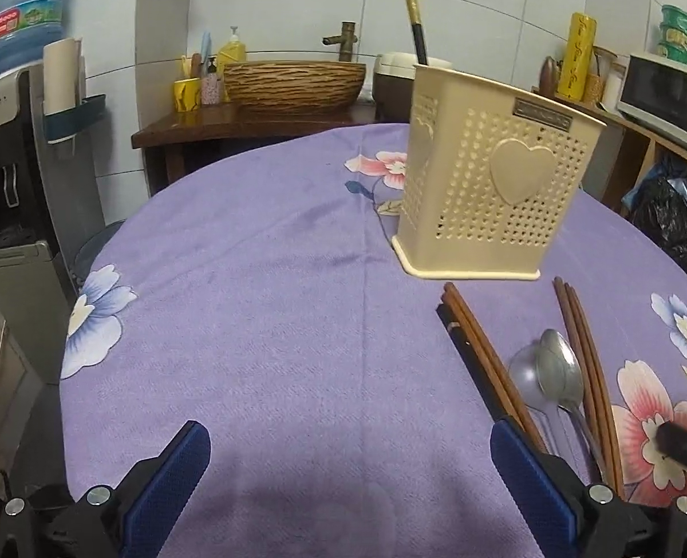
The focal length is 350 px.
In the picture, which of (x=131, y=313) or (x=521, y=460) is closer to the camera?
(x=521, y=460)

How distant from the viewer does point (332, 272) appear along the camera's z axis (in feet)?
0.845

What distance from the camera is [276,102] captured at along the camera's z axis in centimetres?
75.5

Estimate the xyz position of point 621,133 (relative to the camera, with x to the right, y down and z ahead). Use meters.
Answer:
(0.932, -0.539, 0.842)

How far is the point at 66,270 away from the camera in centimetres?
67.0

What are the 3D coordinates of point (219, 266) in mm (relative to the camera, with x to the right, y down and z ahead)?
(-93, -11, 253)

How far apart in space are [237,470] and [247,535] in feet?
0.103

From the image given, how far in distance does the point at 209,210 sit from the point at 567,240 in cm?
40.0

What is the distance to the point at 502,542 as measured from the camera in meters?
0.111

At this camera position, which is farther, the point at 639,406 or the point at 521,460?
the point at 639,406

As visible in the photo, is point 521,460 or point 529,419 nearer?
point 521,460

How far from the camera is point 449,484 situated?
0.136 metres

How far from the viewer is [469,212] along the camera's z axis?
235 millimetres

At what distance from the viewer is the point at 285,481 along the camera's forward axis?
133 millimetres

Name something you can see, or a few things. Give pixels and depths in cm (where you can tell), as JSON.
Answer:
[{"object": "woven basin", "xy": [291, 80], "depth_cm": 71.0}, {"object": "cream perforated utensil caddy", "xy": [493, 195], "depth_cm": 22.8}, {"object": "purple flowered tablecloth", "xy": [264, 310], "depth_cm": 21.9}, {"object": "black chopstick", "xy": [415, 23], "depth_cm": 19.9}, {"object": "microwave", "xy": [670, 91]}, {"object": "water dispenser", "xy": [6, 166]}]

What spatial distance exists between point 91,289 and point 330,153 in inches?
14.55

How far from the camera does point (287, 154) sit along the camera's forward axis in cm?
47.6

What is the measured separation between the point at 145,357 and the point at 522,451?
194 mm
